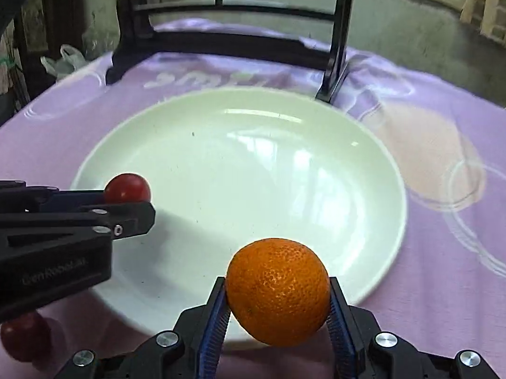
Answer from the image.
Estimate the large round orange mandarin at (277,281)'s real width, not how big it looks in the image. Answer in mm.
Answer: 38
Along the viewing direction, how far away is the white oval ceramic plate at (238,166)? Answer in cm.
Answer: 24.8
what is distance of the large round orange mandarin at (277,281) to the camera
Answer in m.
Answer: 0.100
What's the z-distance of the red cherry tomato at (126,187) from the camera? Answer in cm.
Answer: 15.4
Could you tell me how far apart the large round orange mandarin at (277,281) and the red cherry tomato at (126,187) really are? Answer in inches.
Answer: 4.4
